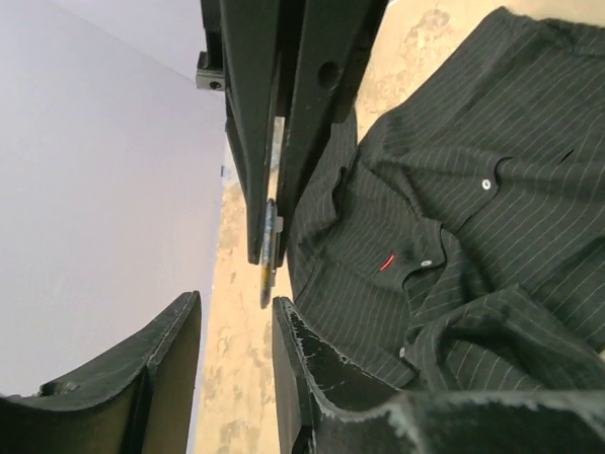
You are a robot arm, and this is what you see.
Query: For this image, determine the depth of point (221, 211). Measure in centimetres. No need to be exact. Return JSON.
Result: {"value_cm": 94}
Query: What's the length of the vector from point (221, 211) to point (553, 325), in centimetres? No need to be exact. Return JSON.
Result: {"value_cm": 68}
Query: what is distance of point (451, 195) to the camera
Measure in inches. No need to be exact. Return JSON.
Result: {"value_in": 21}
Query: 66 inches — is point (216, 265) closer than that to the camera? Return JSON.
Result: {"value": true}
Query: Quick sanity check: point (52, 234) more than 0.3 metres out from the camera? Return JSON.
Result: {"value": true}
